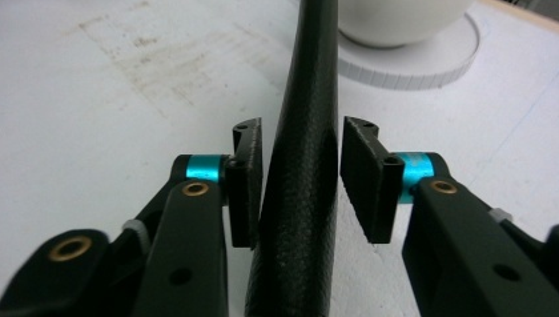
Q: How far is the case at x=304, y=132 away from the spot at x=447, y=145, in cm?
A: about 15.2 centimetres
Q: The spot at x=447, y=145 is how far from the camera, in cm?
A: about 20.8 centimetres
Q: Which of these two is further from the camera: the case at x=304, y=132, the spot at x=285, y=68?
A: the spot at x=285, y=68
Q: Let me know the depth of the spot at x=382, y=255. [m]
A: about 0.162 metres
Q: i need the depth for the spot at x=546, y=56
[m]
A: about 0.272 metres
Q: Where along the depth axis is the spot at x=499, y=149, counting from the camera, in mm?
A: about 207 millimetres
